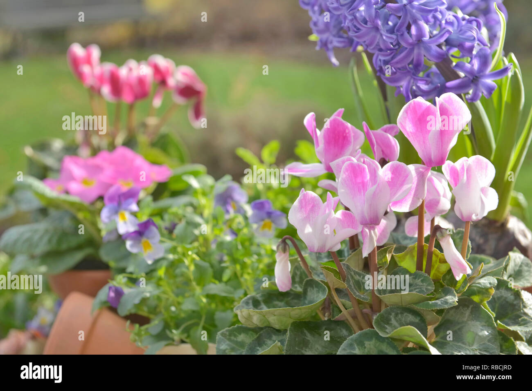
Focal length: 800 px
In camera coordinates, the pink cyclamen flower at (372, 194) has a depth of 45.9 cm.
In real life, the cyclamen leaf at (281, 306) is about 5.8 cm long.
In reality, the flower stem at (420, 235) is 0.4 cm wide.
Measured end to end, the hyacinth leaf at (507, 139) is approximately 12.8 cm.
The purple hyacinth flower at (477, 76) and the pink cyclamen flower at (372, 194) are 15.6 cm apart.
